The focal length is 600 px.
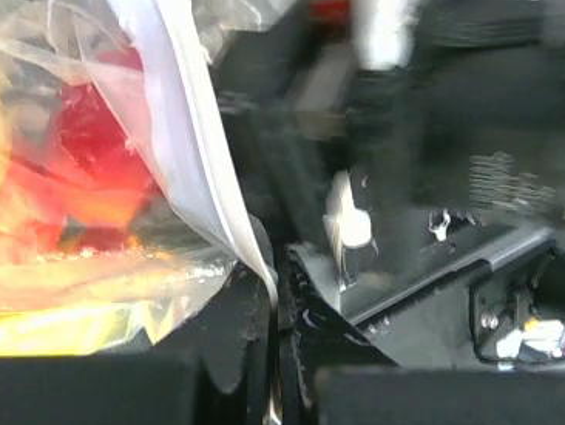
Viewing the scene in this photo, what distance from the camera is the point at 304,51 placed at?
0.123 metres

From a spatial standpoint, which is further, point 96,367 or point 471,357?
point 471,357

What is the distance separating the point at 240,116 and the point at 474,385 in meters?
0.089

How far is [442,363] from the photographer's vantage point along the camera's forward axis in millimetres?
520

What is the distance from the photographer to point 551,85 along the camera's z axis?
0.124m

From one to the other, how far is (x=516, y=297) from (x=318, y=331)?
50.4cm

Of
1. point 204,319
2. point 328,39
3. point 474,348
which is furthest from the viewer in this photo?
point 474,348

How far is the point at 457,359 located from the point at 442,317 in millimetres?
54

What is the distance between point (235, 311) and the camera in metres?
0.101

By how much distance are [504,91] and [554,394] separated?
106mm

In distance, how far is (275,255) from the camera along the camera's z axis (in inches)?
5.43

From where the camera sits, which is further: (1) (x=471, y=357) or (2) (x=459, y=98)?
(1) (x=471, y=357)

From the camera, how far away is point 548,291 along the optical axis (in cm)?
54.3

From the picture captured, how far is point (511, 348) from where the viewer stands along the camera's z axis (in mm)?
572

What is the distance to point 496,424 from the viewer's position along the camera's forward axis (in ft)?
0.110

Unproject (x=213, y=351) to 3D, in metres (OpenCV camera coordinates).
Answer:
(-0.009, 0.019, 0.084)

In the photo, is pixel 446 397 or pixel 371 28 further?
pixel 371 28

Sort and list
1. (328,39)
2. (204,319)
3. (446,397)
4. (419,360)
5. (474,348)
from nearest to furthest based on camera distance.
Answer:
(446,397), (204,319), (328,39), (419,360), (474,348)

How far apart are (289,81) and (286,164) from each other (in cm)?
1.7

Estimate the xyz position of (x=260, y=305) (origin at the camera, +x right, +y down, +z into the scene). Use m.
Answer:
(-0.004, 0.016, 0.105)

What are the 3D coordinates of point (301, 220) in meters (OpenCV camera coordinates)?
(0.004, 0.002, 0.134)

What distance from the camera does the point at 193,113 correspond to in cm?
11.6

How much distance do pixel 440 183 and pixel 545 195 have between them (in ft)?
0.076
